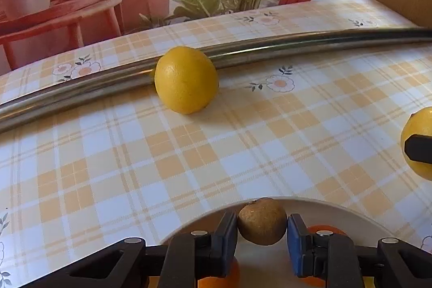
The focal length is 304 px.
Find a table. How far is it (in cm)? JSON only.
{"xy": [306, 126], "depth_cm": 28.1}
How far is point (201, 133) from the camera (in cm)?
26.0
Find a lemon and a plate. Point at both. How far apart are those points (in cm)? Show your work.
Lemon: at (186, 80), depth ~ 24.1 cm
Plate: at (346, 218), depth ~ 18.9 cm
Offset in the image plane ~ 15.6 cm
Depth offset = 24.1 - 18.9 = 5.2 cm
Distance = sqrt(offset in the image plane**2 + depth offset**2) = sqrt(15.6**2 + 5.2**2) = 16.4 cm
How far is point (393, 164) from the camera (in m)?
0.26
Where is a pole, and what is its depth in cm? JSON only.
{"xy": [104, 83], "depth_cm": 26.1}
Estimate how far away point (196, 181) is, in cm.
22.7
